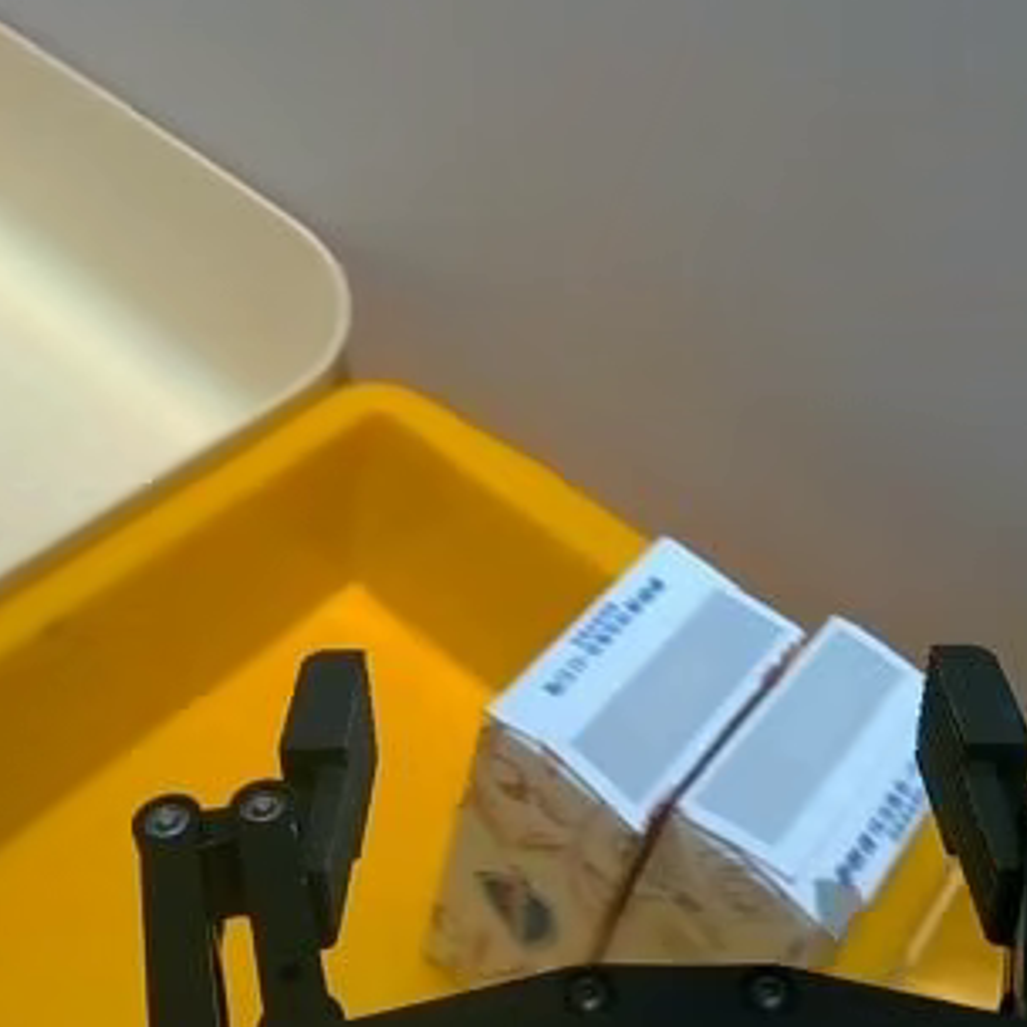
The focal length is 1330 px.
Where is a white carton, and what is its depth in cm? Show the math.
Position in the image: (619, 711)
Edge pixels: (492, 711), (657, 816)
Size in pixels = sqrt((657 - 492)^2 + (816 - 711)^2) = 196 px
True size: about 3.4 cm
Depth = focal length * true size / size in pixels = 1330 * 3.4 / 196 = 23.1 cm
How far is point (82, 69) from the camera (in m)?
0.407
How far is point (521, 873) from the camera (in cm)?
25.6
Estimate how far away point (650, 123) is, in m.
0.287
